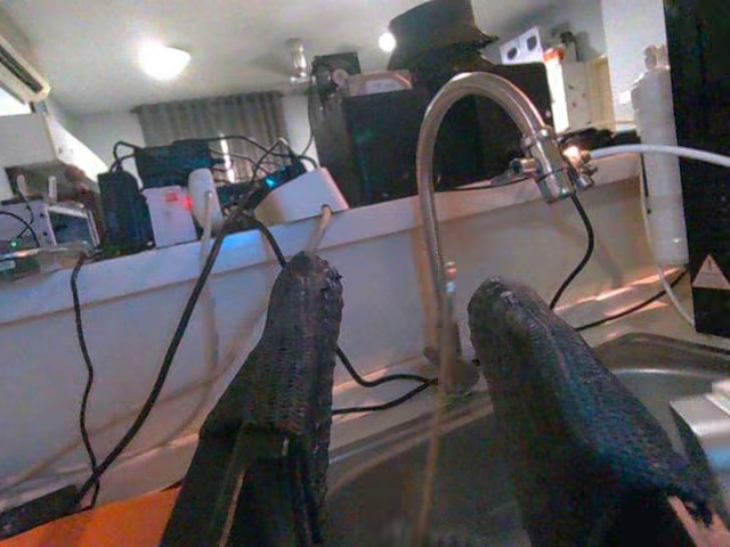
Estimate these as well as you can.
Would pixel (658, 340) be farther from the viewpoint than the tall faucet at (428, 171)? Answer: Yep.
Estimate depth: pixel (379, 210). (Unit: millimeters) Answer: 508 mm.
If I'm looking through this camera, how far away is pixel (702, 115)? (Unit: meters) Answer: 0.488 m.
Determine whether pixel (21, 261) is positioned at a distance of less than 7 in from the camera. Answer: Nope.
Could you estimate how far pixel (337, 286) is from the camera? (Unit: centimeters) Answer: 10.0 cm.
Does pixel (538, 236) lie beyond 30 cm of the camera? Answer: Yep.
